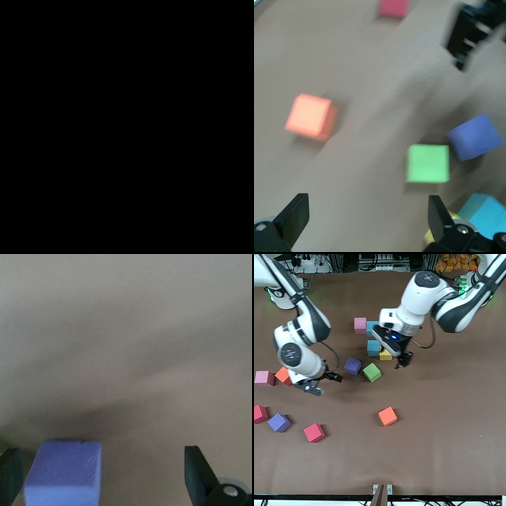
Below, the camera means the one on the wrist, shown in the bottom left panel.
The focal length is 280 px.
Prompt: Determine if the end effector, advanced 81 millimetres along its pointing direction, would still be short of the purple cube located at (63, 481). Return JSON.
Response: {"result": false}

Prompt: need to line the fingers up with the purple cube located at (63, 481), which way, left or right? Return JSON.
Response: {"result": "left"}

